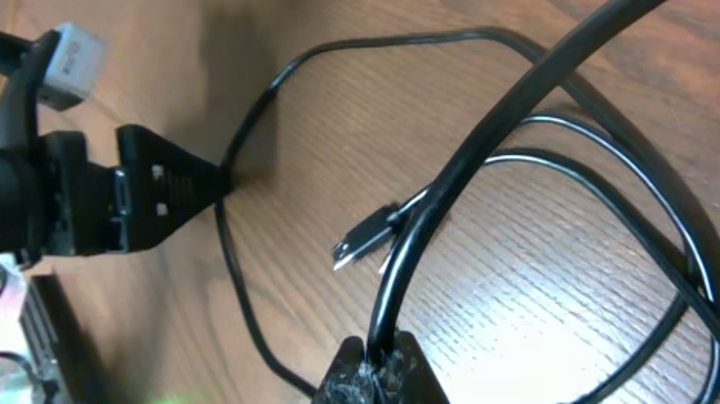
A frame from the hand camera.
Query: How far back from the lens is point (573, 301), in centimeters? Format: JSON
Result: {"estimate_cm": 18.2}
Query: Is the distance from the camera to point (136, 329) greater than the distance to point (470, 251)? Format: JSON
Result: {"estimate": true}
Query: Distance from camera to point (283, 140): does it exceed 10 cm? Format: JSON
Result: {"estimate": true}
